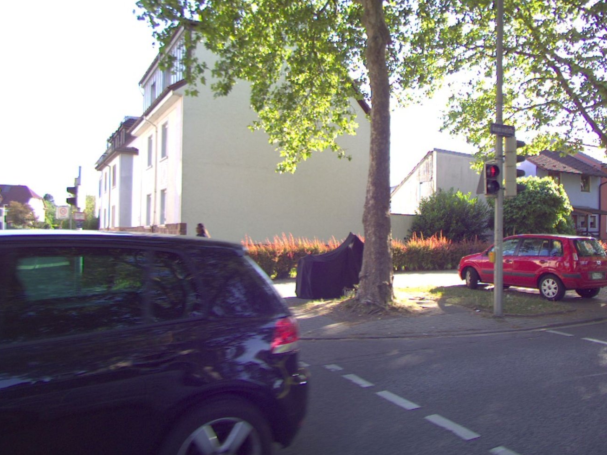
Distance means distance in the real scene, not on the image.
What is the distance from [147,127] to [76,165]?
13.2m

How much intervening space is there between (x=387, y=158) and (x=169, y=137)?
13770mm

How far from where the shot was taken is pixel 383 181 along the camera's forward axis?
31.1 ft

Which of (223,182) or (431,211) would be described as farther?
(431,211)

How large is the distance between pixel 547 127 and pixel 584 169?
57.7 ft

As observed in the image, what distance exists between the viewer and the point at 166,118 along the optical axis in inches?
834

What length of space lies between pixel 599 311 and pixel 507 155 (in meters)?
3.39

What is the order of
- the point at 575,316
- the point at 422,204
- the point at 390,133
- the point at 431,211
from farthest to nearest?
1. the point at 422,204
2. the point at 431,211
3. the point at 390,133
4. the point at 575,316

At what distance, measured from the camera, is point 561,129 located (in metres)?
17.3

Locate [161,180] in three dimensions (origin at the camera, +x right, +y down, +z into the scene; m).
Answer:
(-6.55, -2.12, 21.94)

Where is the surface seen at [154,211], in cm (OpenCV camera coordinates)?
(-724, -74, 2308)

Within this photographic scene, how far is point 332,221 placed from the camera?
22963 millimetres

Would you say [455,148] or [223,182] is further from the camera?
[455,148]

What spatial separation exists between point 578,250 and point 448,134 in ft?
33.7

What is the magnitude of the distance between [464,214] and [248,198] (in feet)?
39.8

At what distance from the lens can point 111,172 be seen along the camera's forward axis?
3710cm

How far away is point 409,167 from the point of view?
91.8 feet

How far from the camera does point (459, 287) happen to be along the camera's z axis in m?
10.8

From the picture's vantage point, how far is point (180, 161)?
1930 cm

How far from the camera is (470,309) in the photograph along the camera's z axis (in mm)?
8570

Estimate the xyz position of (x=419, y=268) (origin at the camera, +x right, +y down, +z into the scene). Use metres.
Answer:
(4.16, 1.41, 16.13)

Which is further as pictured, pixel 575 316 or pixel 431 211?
pixel 431 211

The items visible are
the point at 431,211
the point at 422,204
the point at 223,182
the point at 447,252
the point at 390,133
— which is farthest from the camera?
the point at 422,204
